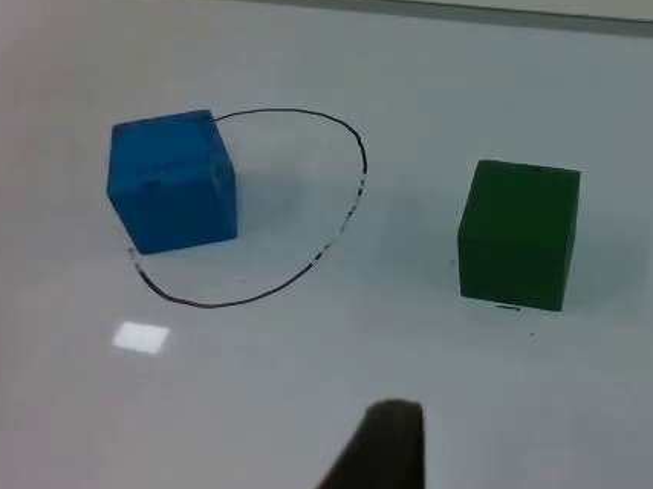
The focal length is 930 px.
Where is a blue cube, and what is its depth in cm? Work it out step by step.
Pixel: (170, 182)
Edges: (160, 116), (181, 247)
Size in pixels = sqrt((181 - 160)^2 + (247 - 116)^2) = 133 px
Real size: about 6.7 cm
Depth = focal length * real size / size in pixels = 930 * 6.7 / 133 = 46.8 cm
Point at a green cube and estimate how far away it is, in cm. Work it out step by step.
Pixel: (516, 234)
Edges: (507, 303), (525, 164)
Size in pixels = sqrt((525 - 507)^2 + (303 - 164)^2) = 140 px
Real size: about 6.7 cm
Depth = focal length * real size / size in pixels = 930 * 6.7 / 140 = 44.5 cm
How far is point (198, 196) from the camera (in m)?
0.453
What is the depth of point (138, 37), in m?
0.600
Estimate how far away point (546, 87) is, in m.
0.546
